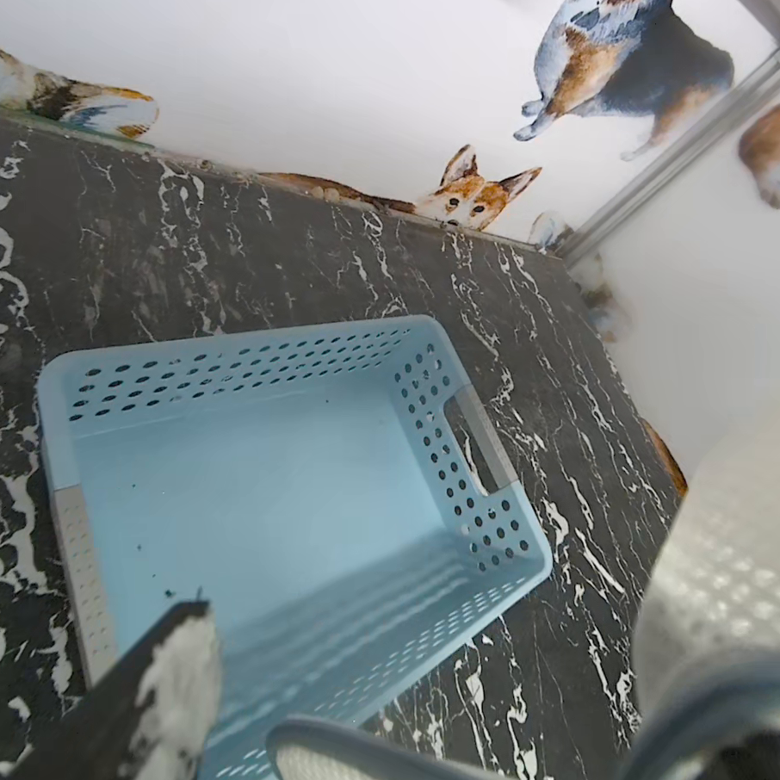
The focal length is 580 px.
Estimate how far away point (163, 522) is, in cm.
35.3
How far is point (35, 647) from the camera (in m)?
0.291
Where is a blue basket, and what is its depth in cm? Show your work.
Pixel: (259, 469)
Edges: (74, 624), (487, 420)
Apparent size = sqrt((487 - 74)^2 + (624 - 420)^2) = 461 px
Real size: about 29.8 cm
Depth = focal length * real size / apparent size = 580 * 29.8 / 461 = 37.5 cm
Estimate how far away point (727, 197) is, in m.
0.785
